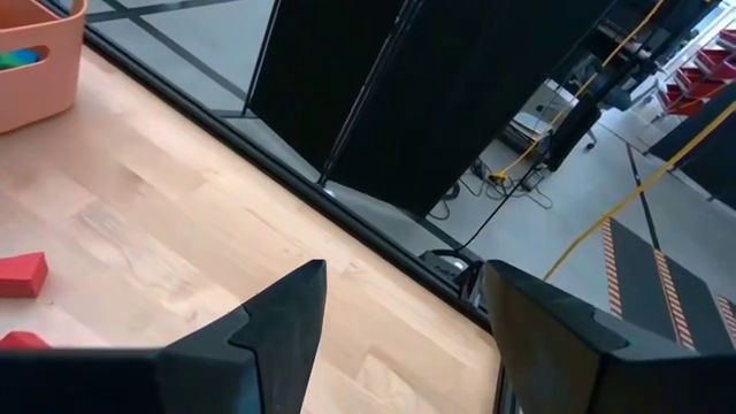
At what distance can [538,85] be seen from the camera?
1.32m

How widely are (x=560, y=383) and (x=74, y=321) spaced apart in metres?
0.36

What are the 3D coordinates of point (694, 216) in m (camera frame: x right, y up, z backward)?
(3.502, -0.084, -3.972)

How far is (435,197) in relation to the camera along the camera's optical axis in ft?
5.82

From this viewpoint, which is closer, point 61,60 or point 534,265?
point 61,60

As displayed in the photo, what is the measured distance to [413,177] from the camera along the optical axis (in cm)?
170.2

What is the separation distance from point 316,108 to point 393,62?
1.425 feet

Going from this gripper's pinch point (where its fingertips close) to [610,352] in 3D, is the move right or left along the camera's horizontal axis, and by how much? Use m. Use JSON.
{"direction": "right", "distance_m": 0.027}

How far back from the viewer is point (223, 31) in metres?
2.22

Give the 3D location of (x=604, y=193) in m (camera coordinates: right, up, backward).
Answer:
(2.082, 0.136, -3.278)

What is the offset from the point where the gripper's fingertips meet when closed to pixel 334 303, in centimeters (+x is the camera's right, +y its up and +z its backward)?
(-5.1, -8.6, -30.2)

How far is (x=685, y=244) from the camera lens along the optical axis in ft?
10.97

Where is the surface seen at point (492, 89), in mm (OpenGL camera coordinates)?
(446, 437, -1348)

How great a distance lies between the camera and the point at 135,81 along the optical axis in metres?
0.49

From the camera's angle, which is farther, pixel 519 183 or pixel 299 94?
pixel 519 183

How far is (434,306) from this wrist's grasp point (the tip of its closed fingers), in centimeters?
38.3

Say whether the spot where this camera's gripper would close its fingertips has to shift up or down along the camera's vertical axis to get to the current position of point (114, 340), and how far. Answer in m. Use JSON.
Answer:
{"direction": "down", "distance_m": 0.089}

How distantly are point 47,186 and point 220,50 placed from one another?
2.02 metres

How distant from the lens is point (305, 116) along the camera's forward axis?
1.67 metres

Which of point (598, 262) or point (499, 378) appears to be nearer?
point (499, 378)

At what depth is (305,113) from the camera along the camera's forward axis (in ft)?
5.44

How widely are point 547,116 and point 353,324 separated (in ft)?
10.28

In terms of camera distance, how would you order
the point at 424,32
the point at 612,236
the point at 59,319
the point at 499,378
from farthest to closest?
the point at 612,236 > the point at 424,32 > the point at 499,378 > the point at 59,319

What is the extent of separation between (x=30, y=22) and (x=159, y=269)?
1.053ft

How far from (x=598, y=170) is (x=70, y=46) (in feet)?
13.52

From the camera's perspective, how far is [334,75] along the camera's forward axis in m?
1.48

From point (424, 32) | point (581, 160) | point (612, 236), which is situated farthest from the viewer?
point (581, 160)
